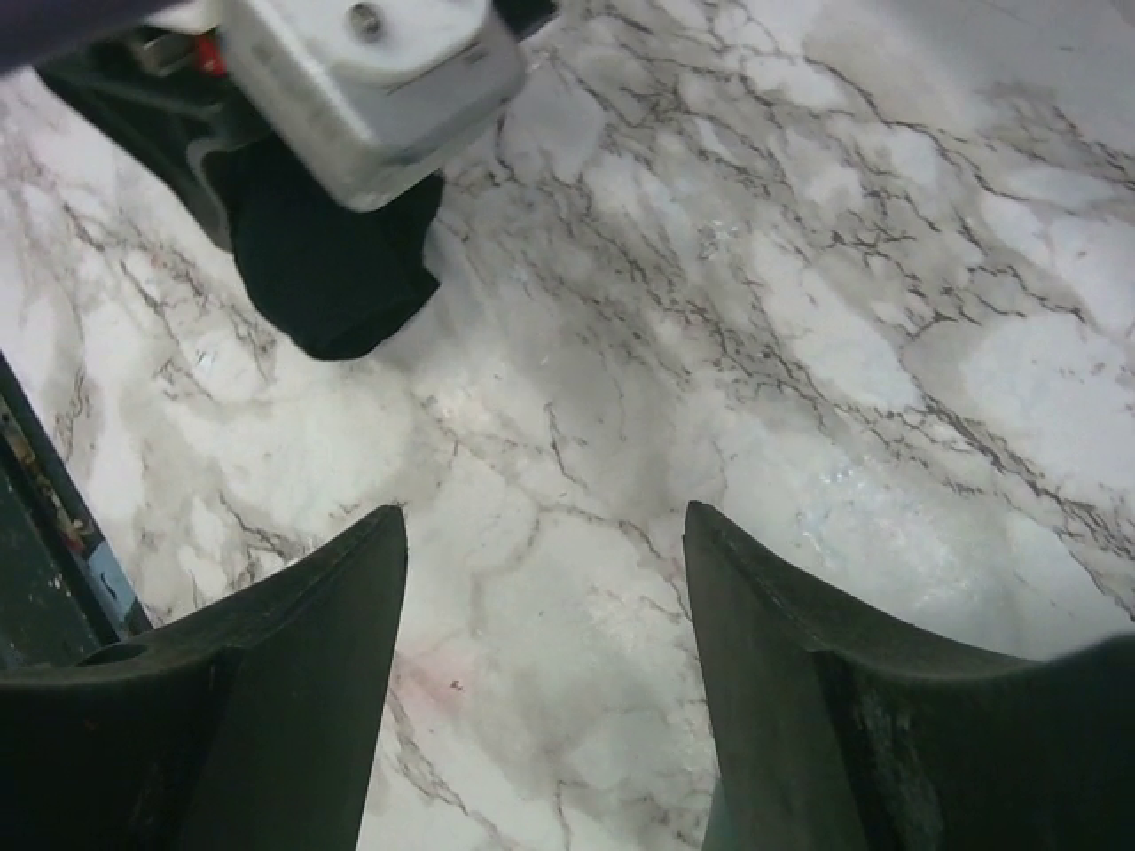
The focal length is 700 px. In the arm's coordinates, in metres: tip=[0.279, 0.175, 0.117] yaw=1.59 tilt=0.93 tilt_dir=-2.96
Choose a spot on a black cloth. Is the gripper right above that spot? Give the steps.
Black cloth: pixel (337, 275)
Spot straight below the gripper: (618, 493)
Offset right in the picture ≈ -0.084 m
Offset up in the picture ≈ 0.074 m
Picture right, in the arm's axes = (cos(yaw), sin(yaw)) = (cos(1.59), sin(1.59)) = (-0.019, 1.000)
Picture up, in the arm's axes = (-sin(yaw), cos(yaw)) = (-1.000, -0.019)
Move = offset right * picture right + offset up * picture up = -0.084 * (-0.019, 1.000) + 0.074 * (-1.000, -0.019) = (-0.072, -0.085) m
New position = tip + move = (0.279, 0.175) + (-0.072, -0.085) = (0.207, 0.090) m
Length of the move = sqrt((-0.072)^2 + (-0.085)^2) = 0.111 m
Lined up (within 0.02 m)? 0.111 >= 0.02, so no
